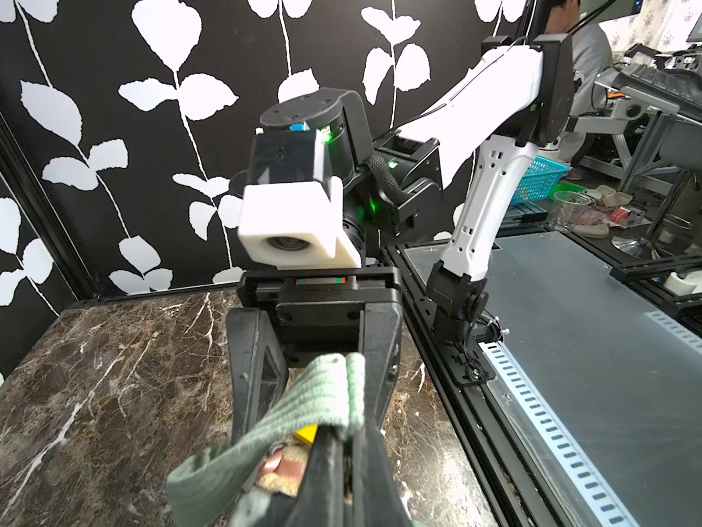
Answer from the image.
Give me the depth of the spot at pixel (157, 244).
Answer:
Looks like 27.3 in.
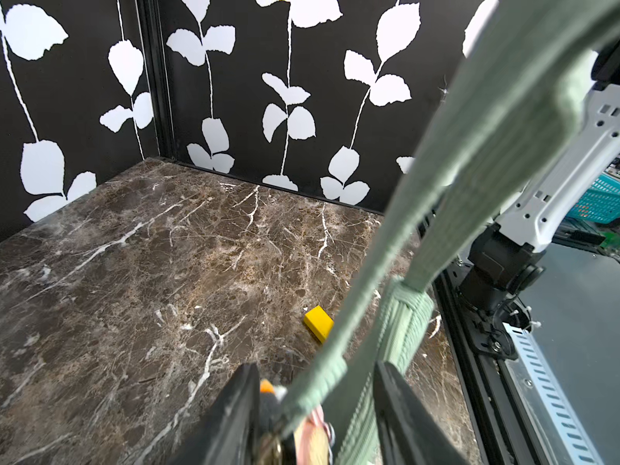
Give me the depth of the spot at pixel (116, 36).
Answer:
Looks like 20.8 in.
